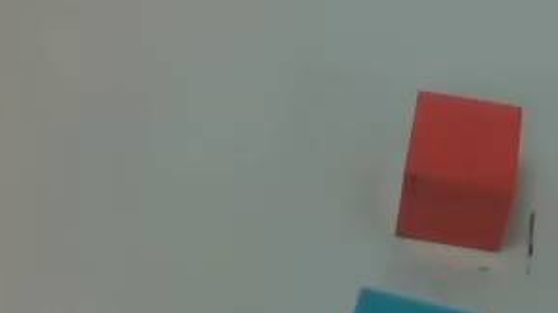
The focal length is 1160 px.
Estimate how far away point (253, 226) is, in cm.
42.5
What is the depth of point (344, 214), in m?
0.435
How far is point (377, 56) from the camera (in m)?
0.490
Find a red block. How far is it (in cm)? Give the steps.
Location: (461, 166)
Opposite edges: (450, 243), (472, 99)
Size in the image = sqrt((472 - 450)^2 + (243 - 99)^2) = 146 px
Actual size ≈ 5.3 cm
Depth = focal length * actual size / size in the image = 1160 * 5.3 / 146 = 42.1 cm
